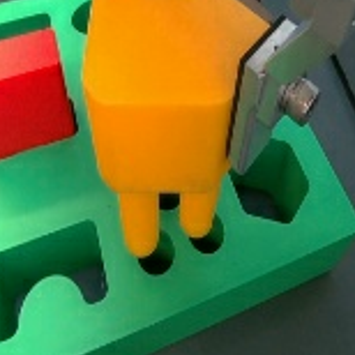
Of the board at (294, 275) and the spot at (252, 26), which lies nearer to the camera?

the spot at (252, 26)

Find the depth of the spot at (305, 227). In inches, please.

8.8 in

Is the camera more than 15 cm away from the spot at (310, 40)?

no

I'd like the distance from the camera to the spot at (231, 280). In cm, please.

20.6 cm

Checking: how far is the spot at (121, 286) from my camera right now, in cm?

20.0 cm

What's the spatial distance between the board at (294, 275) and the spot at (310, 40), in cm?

16.5 cm

